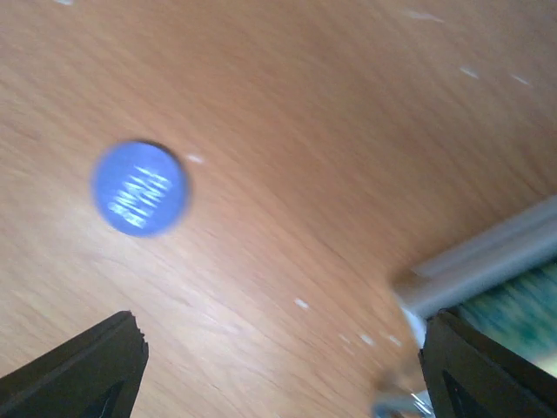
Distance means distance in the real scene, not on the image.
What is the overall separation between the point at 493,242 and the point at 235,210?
129 millimetres

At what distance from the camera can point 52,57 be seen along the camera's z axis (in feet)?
0.523

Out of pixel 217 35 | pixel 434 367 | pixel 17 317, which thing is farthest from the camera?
pixel 17 317

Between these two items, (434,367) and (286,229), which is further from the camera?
(286,229)

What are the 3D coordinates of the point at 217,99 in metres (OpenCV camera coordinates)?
(-0.030, -0.052, 0.162)

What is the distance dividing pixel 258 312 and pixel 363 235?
0.226 feet

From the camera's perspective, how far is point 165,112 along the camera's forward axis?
0.164 meters

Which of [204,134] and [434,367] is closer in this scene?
[434,367]

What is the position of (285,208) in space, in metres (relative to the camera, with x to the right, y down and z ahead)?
(0.003, 0.000, 0.172)

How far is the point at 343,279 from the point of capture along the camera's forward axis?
179 millimetres

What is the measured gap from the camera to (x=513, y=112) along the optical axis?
16.1cm

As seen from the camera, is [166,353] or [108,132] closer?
[108,132]

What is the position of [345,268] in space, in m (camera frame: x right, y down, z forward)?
(0.034, 0.031, 0.177)

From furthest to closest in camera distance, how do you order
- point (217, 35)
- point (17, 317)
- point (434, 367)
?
point (17, 317)
point (217, 35)
point (434, 367)

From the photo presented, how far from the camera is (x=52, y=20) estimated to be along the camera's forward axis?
15.6 centimetres

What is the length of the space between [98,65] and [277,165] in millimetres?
97

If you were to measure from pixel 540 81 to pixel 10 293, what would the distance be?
0.948ft

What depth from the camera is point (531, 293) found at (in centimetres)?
14.0

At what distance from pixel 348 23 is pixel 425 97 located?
50 millimetres

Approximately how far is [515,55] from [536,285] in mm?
104

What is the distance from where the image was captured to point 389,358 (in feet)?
0.613

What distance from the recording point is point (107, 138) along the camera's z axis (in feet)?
0.545

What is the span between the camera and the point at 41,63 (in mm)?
160
